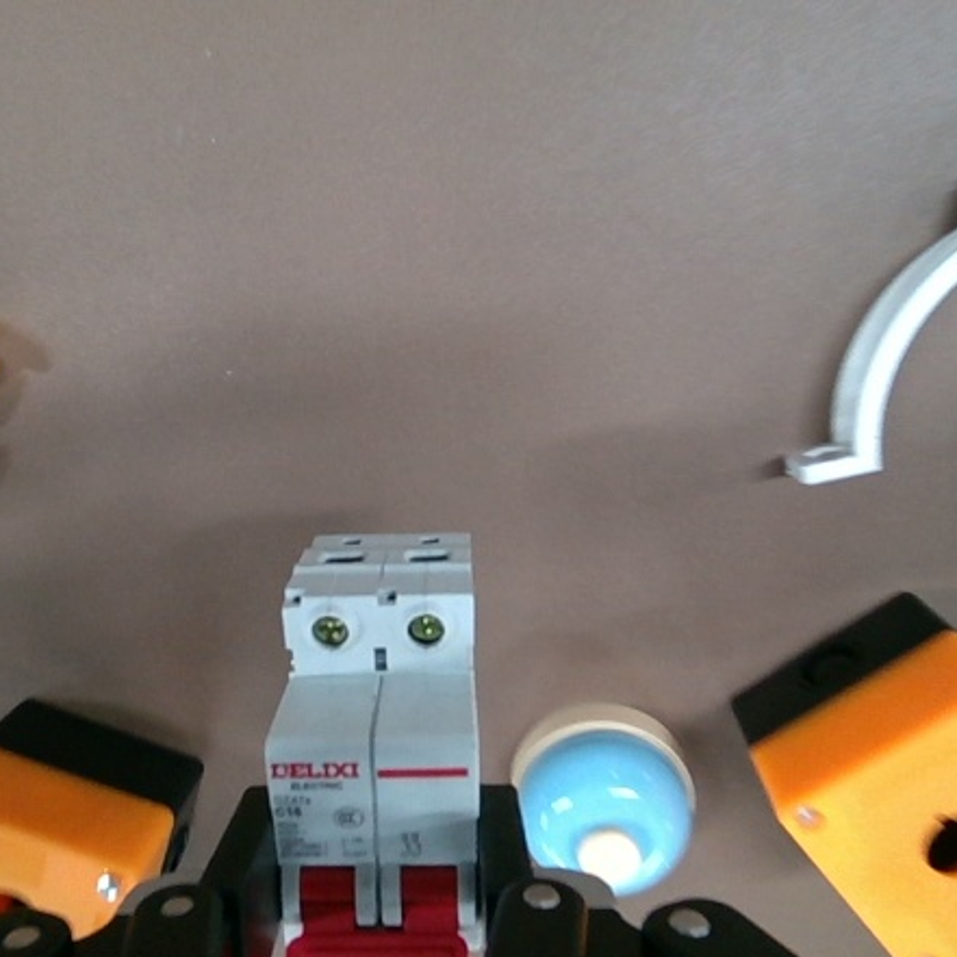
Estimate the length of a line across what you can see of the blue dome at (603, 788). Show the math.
Physical size ≈ 6.2 cm
Opposite edges: (582, 705), (631, 894)
Size in the image = √((631 - 582)² + (894 - 705)²) = 195 px
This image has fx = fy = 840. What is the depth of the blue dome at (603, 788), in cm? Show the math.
Depth = focal length · physical size / size in the image = 840 · 6.2 / 195 = 26.7 cm
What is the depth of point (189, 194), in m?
0.257
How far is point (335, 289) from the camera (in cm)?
26.1
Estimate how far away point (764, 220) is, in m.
0.242
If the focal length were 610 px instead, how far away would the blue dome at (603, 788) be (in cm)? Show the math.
Depth = focal length · physical size / size in the image = 610 · 6.2 / 195 = 19.4 cm
